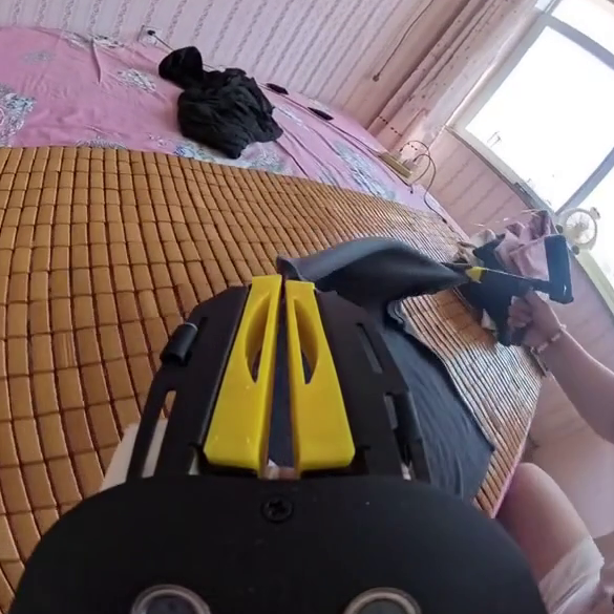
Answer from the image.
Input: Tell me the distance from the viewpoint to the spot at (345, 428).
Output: 2.7 inches
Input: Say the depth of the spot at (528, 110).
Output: 52.3 inches
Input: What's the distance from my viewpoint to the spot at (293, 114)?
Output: 38.5 inches
